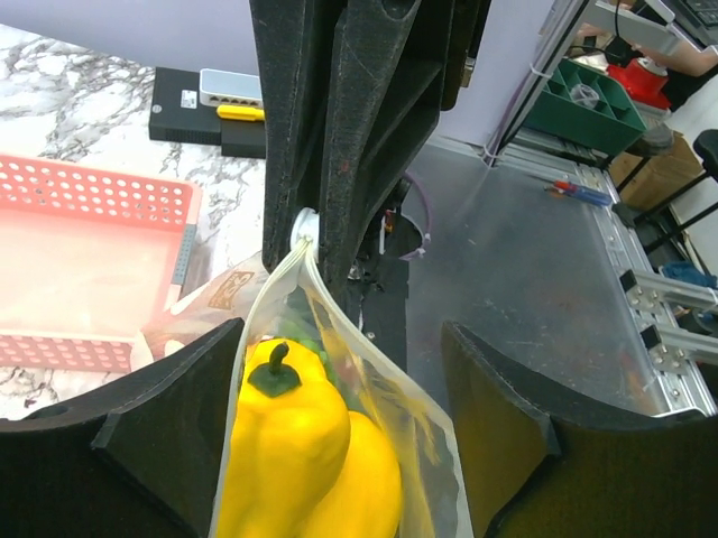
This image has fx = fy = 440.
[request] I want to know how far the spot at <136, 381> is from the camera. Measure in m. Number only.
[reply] 0.091
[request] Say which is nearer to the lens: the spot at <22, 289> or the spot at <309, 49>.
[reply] spot at <309, 49>
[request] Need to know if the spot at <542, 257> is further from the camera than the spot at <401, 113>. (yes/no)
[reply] Yes.
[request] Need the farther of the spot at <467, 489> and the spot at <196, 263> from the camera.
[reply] spot at <196, 263>
